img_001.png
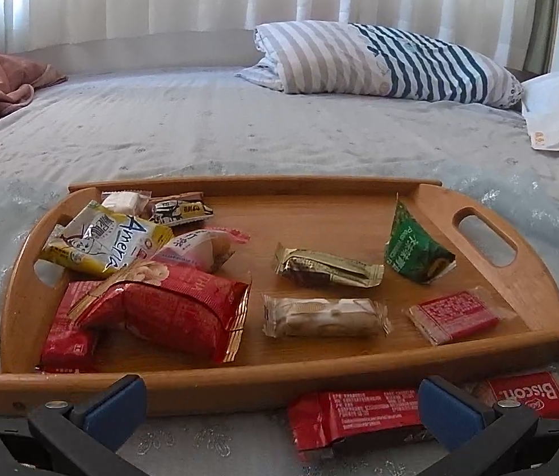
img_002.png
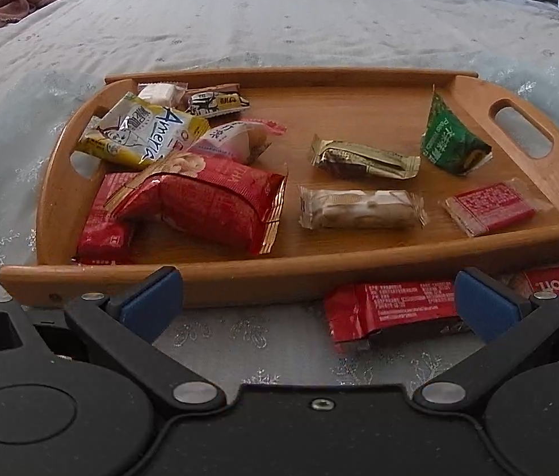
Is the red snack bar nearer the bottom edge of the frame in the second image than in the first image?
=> no
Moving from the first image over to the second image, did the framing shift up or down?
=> down
